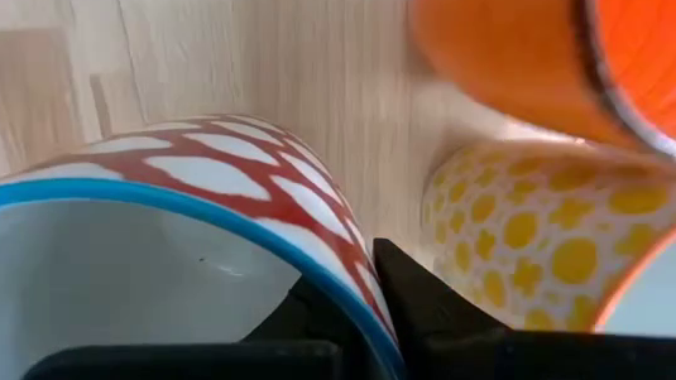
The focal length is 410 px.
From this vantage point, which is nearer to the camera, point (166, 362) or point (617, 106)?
point (166, 362)

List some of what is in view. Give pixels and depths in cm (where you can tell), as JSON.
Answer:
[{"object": "yellow-spotted mug", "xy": [565, 245], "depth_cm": 10.5}, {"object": "orange mug", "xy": [540, 37], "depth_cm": 8.5}, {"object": "red-and-white patterned mug", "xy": [149, 278]}]

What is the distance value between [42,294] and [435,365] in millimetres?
107

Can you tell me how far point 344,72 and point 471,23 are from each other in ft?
0.22

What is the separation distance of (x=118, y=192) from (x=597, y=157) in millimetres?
131

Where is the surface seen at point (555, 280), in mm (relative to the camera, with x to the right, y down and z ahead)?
(54, 23, 103)

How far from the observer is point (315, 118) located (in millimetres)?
170

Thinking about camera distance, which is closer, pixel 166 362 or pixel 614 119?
pixel 166 362

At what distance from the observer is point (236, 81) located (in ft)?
0.52

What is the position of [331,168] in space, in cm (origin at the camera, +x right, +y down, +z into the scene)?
(-0.3, -0.9, 17.8)

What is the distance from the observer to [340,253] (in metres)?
0.07

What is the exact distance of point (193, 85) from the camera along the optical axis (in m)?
0.15

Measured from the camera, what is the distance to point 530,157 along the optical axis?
0.15m

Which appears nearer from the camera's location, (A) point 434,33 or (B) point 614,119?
(B) point 614,119

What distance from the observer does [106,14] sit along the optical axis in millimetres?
179

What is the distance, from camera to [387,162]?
18.4 cm

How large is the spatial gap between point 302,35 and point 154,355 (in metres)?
0.15

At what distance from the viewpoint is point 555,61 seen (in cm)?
8.4
